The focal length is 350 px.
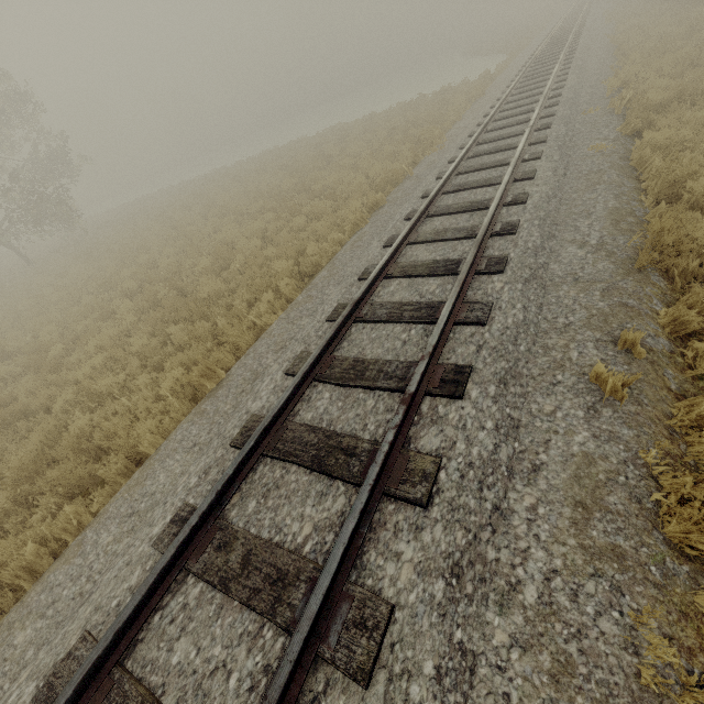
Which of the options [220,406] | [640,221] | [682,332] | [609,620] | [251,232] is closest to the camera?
[609,620]

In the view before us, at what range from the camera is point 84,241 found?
79.8 ft

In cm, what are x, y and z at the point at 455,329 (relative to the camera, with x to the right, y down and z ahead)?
(136, -29, 459)

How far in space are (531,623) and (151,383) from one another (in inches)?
282

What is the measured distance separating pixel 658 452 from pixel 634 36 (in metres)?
22.8

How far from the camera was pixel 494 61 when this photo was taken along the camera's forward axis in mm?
32219

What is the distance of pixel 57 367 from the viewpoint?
880 cm

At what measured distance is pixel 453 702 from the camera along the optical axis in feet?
7.07

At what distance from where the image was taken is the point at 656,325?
13.3 feet

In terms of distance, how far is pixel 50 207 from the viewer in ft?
68.7

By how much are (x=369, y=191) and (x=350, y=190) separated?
5.58 feet

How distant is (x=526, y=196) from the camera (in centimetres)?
675

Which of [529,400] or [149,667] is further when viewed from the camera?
[529,400]

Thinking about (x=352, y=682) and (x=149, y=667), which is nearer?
(x=352, y=682)

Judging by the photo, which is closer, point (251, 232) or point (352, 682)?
point (352, 682)

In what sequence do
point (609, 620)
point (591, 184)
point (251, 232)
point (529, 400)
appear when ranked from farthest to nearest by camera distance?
point (251, 232) → point (591, 184) → point (529, 400) → point (609, 620)

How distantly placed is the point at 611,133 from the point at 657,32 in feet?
42.9

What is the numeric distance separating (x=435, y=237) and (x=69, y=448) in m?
7.40

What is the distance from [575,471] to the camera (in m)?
2.96

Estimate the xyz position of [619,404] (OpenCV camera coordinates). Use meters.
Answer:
(2.51, 0.49, 3.29)

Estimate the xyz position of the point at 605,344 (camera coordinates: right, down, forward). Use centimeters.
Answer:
(277, -8, 384)

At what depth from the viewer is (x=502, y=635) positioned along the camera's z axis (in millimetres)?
2342

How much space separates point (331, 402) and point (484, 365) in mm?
1835
